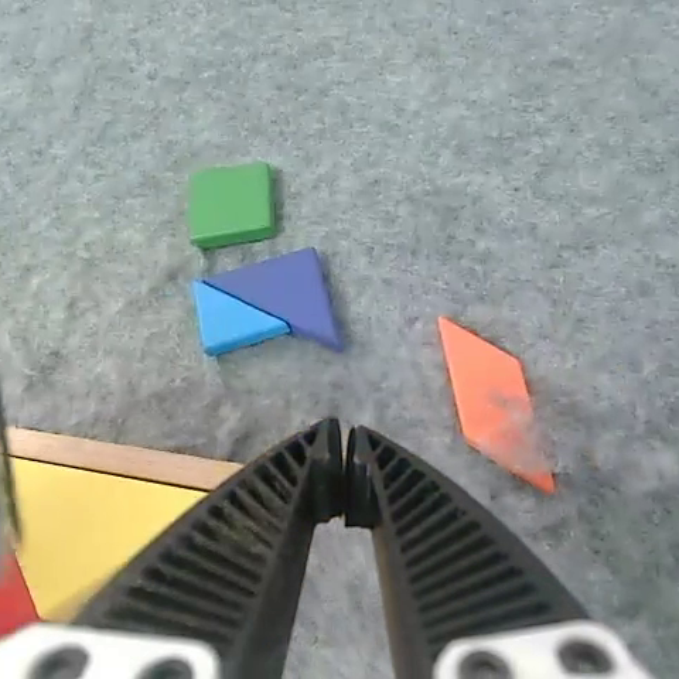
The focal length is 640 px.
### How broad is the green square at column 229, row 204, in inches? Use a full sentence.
The width of the green square at column 229, row 204 is 1.6 inches.

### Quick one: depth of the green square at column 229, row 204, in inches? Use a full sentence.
From the lens, the green square at column 229, row 204 is about 10.9 inches away.

